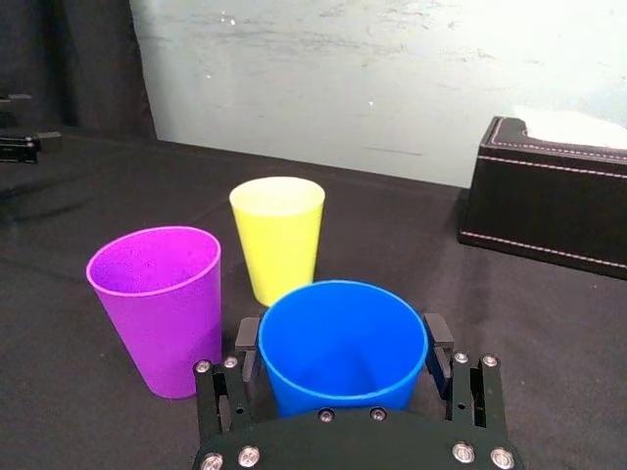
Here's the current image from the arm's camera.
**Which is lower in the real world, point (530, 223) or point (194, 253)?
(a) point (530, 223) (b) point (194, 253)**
a

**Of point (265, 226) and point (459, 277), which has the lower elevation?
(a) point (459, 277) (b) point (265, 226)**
a

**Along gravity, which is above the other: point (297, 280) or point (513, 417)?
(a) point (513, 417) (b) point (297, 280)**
b

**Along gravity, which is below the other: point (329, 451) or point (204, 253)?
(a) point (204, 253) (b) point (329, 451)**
a

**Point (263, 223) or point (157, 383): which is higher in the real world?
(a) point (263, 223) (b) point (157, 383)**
a

